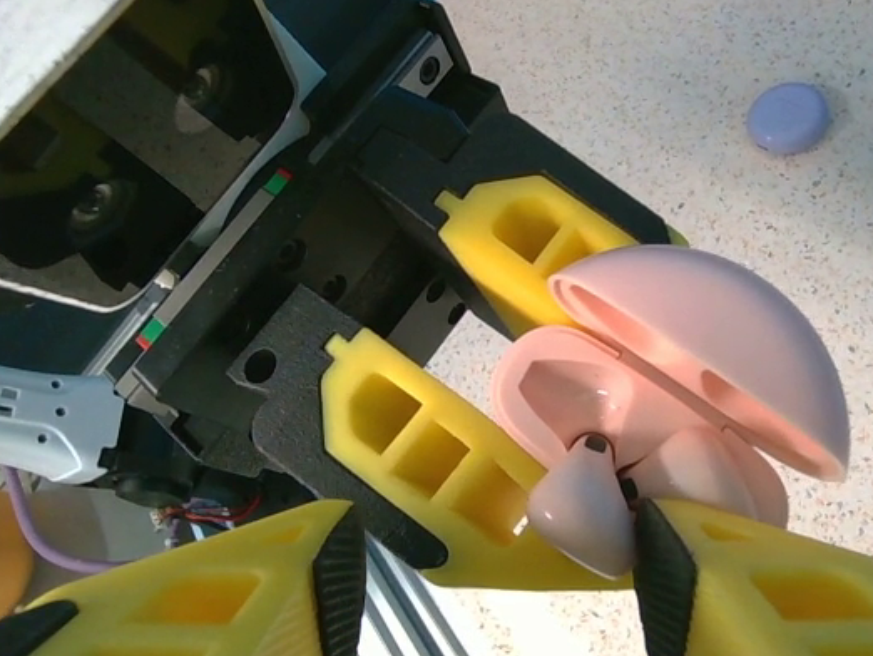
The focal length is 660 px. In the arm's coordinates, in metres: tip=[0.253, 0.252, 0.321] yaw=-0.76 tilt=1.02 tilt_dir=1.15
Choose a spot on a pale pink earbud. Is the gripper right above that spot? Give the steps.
Pale pink earbud: at (577, 507)
Going straight down, the gripper lands at: (524, 536)
Error right in the image ≈ 0.014 m
Error up in the image ≈ 0.001 m
Image right, in the arm's axes = (cos(yaw), sin(yaw)) = (cos(-0.76), sin(-0.76)) = (0.725, -0.689)
Image up, in the arm's axes = (-sin(yaw), cos(yaw)) = (0.689, 0.725)
Move = error right × image right + error up × image up = 0.014 × (0.725, -0.689) + 0.001 × (0.689, 0.725) = (0.011, -0.009) m
Goal = tip + move = (0.253, 0.252) + (0.011, -0.009) = (0.264, 0.243) m
Length of the move = √(0.011² + (-0.009)²) = 0.014 m
Lined up (within 0.02 m)? 0.014 < 0.02, so yes
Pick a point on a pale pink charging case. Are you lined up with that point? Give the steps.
Pale pink charging case: at (693, 343)
Going straight down, the gripper lands at: (524, 536)
Error right in the image ≈ 0.032 m
Error up in the image ≈ 0.020 m
Image right, in the arm's axes = (cos(yaw), sin(yaw)) = (cos(-0.76), sin(-0.76)) = (0.725, -0.689)
Image up, in the arm's axes = (-sin(yaw), cos(yaw)) = (0.689, 0.725)
Move = error right × image right + error up × image up = 0.032 × (0.725, -0.689) + 0.020 × (0.689, 0.725) = (0.037, -0.008) m
Goal = tip + move = (0.253, 0.252) + (0.037, -0.008) = (0.290, 0.244) m
Length of the move = √(0.037² + (-0.008)²) = 0.038 m
Lined up (within 0.02 m)? 0.038 ≥ 0.02, so no
